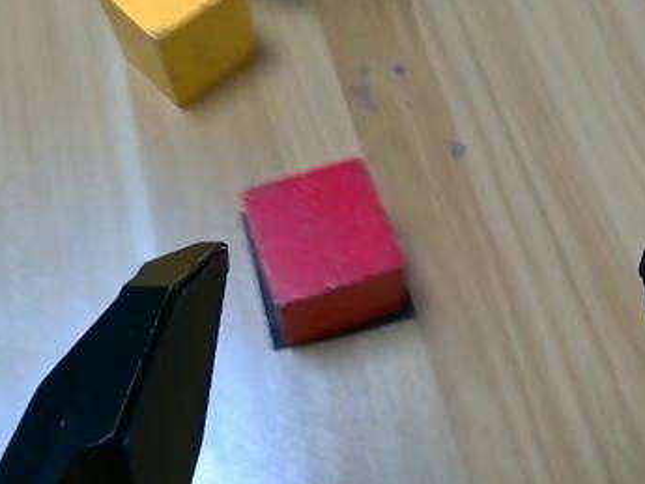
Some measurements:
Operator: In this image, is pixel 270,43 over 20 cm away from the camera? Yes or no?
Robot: Yes
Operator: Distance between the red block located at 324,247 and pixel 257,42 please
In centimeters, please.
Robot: Straight line: 12.1 cm.
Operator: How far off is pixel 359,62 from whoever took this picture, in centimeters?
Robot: The camera is 29.6 cm from pixel 359,62.
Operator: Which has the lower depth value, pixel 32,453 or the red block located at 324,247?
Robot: Pixel 32,453 is nearer the lens.
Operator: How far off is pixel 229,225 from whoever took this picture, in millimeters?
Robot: Close to 266 mm.
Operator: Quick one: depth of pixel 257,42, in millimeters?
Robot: Maybe 303 mm.
